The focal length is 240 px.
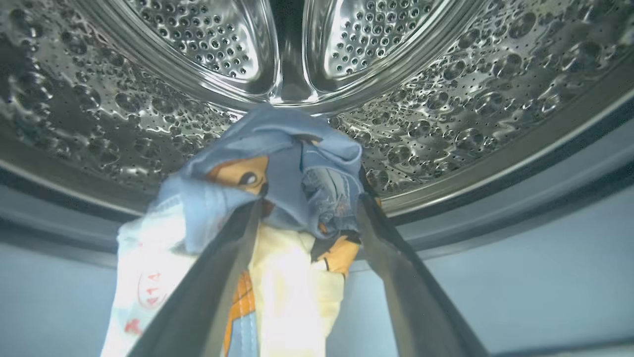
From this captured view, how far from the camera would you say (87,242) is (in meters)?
0.134

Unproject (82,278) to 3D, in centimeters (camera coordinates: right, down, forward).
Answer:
(-12.3, 5.6, 12.3)

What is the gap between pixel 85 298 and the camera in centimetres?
12.0

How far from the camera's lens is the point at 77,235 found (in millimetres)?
132

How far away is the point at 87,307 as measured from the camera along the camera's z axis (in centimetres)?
11.7

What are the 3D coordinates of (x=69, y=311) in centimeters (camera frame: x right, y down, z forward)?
(-12.1, 6.8, 11.3)

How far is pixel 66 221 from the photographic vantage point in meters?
0.132

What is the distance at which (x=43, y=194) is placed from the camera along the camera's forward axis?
130 millimetres

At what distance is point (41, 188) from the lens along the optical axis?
13.1 cm

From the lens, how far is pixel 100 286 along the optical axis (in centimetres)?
12.7

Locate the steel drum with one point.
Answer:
(446, 99)
